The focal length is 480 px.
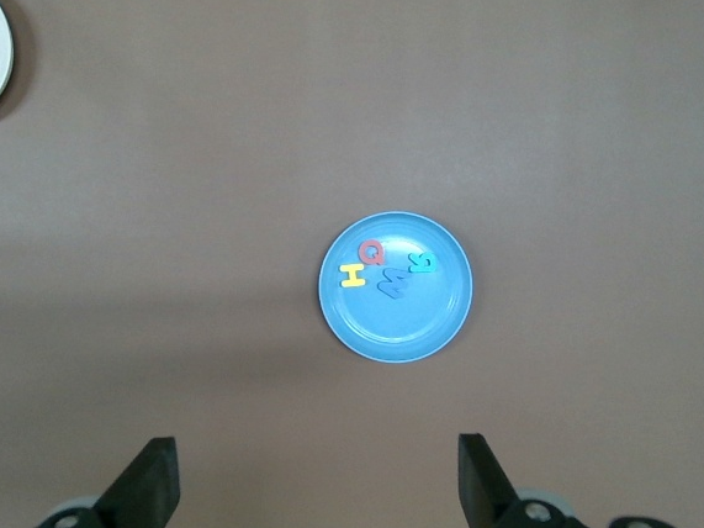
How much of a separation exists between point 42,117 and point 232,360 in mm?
412

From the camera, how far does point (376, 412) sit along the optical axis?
651 millimetres

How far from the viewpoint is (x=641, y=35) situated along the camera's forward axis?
1.956ft

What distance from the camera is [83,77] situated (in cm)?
62.4

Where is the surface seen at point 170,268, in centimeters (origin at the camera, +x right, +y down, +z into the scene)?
(-24.5, 0.6, 64.4)

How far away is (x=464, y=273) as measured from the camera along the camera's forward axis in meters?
0.612

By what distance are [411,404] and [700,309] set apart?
1.319 feet

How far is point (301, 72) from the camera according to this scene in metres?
0.615

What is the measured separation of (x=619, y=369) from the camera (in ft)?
2.082

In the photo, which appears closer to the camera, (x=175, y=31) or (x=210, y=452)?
(x=175, y=31)

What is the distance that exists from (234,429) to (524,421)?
0.398 meters

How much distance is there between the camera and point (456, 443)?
65.0cm

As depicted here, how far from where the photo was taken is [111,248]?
64.4cm

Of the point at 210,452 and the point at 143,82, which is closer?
the point at 143,82

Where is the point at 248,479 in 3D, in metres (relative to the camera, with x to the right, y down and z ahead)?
(-0.146, 0.303, 0.665)

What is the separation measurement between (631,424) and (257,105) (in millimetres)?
658

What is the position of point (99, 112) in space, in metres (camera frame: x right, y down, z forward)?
(-0.335, -0.200, 0.628)

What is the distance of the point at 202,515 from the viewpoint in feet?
2.205

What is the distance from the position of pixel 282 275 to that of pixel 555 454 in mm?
444

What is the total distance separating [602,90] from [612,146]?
0.233 feet
